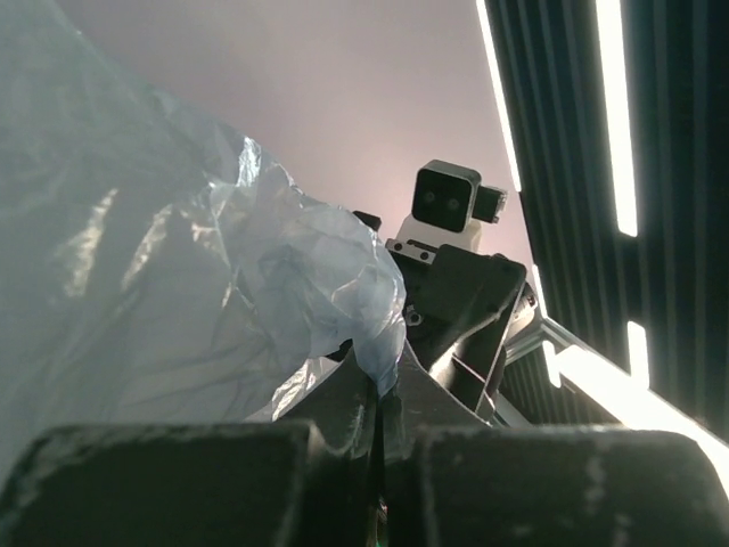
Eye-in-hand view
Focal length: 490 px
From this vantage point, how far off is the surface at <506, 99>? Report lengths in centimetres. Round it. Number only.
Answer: 276
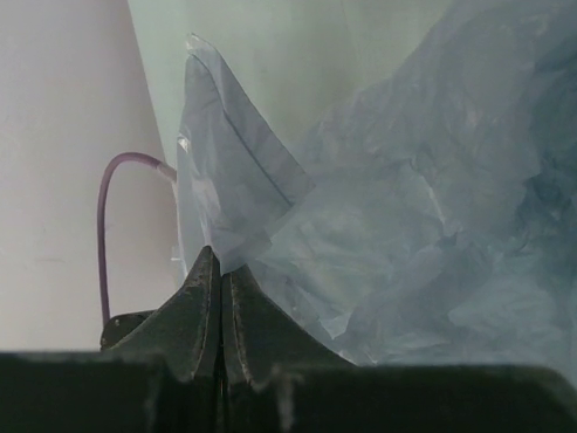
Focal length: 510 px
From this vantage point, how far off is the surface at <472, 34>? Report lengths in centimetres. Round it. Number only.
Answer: 26
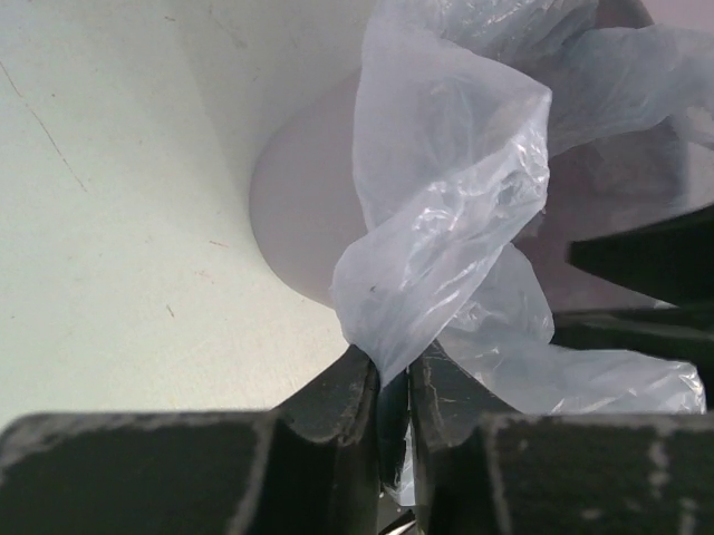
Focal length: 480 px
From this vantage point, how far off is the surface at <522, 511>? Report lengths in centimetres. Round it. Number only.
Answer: 3
